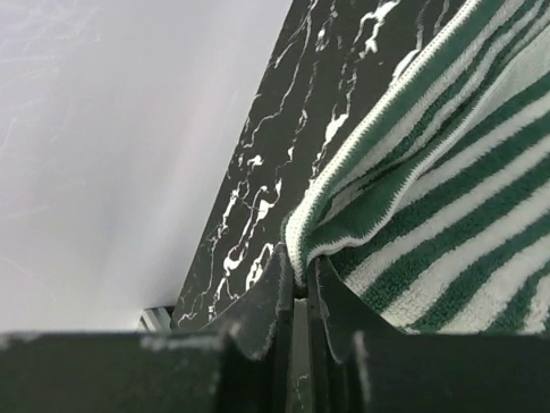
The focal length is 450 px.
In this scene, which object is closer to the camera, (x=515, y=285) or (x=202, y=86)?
(x=515, y=285)

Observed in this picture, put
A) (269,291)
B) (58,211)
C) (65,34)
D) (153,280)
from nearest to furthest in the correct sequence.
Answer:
(269,291), (65,34), (58,211), (153,280)

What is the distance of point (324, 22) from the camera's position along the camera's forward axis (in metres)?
0.370

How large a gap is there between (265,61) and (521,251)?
0.319 metres

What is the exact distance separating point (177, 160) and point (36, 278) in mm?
191

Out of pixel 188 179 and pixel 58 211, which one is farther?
pixel 188 179

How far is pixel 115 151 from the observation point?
0.447 m

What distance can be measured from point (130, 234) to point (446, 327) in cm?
42.1

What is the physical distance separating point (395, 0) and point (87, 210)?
0.354 metres

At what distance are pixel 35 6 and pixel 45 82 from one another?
0.197 feet

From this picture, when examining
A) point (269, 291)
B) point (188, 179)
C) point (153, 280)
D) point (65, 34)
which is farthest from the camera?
point (153, 280)

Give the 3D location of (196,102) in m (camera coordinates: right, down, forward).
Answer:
(-0.080, -0.107, 0.460)

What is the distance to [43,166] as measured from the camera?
419 mm

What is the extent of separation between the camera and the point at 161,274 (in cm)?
57.3

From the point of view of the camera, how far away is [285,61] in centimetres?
40.6

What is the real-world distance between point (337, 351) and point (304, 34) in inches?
14.36

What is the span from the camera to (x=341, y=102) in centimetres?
35.4

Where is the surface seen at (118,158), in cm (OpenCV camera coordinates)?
(-15.5, -4.8, 45.2)

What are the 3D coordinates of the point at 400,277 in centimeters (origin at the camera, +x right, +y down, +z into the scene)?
(4.6, 2.6, 16.0)

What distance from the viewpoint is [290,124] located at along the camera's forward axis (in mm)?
397

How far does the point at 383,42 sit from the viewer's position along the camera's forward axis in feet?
1.065

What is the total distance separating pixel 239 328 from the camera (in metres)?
0.082

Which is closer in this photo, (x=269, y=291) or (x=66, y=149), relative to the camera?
(x=269, y=291)
